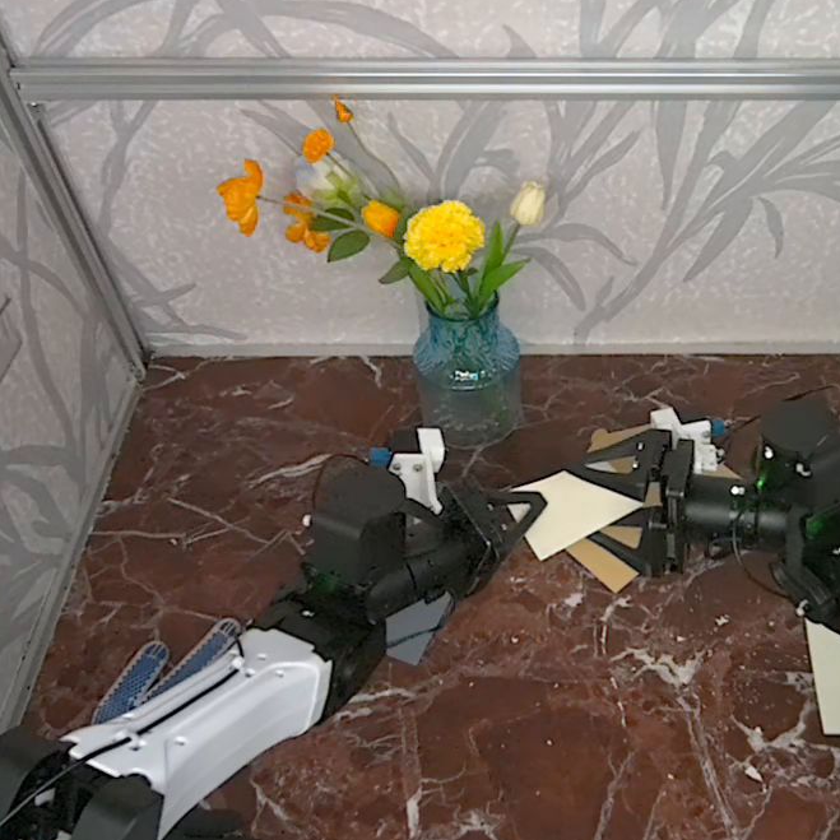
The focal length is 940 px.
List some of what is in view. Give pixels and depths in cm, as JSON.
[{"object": "blue dotted work glove", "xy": [149, 659], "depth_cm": 95.0}, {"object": "blue glass vase", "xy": [468, 370], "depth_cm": 105.4}, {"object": "yellow orange flower bouquet", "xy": [444, 247], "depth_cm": 89.2}]
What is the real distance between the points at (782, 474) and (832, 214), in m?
0.561
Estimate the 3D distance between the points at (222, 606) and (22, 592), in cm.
22.6
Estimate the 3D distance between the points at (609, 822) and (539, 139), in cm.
71.2
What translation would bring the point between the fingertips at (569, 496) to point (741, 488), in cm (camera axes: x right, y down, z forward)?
13.4, -1.0, -5.2
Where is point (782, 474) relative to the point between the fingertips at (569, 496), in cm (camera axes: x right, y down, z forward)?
15.2, -2.3, -10.9
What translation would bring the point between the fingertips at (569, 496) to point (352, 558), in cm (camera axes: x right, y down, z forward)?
-15.4, 3.3, -14.3
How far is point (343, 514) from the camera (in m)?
0.648
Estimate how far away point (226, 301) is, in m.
1.213
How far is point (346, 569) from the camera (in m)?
0.657
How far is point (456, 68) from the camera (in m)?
0.964
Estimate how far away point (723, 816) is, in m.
0.857
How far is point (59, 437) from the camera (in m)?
1.107
